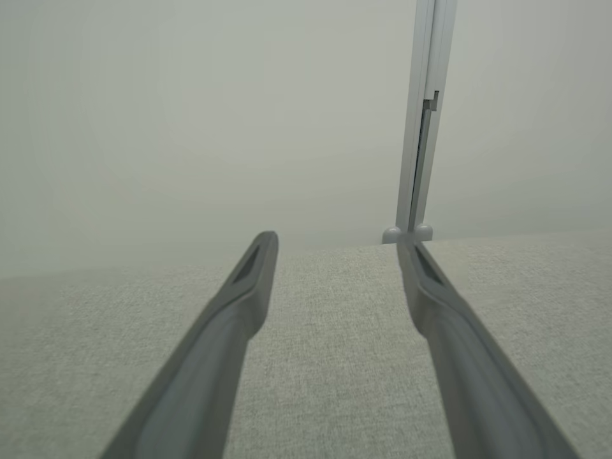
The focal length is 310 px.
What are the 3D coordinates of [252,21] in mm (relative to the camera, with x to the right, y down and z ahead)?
(-80, -307, 458)

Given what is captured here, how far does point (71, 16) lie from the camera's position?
451 millimetres

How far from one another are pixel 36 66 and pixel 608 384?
0.73m

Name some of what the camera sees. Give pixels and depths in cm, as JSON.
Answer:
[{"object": "vertical grey post", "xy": [422, 121], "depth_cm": 54.5}]

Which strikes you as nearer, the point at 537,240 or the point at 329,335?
the point at 329,335

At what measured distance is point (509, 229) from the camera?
639mm

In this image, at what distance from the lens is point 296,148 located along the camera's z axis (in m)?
0.54

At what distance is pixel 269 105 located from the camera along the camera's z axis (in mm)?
510

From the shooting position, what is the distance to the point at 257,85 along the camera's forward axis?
496 mm

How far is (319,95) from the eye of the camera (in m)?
0.50

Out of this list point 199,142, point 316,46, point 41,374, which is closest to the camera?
point 41,374

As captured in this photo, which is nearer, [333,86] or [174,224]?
[333,86]

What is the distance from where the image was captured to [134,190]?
567mm

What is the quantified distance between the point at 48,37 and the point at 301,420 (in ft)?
1.99

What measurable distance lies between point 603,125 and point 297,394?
0.77 meters

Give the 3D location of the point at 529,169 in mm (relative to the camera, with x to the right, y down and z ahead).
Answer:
(453, -122, 579)

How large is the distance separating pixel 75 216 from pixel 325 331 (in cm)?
56.7

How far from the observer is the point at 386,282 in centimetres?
25.5
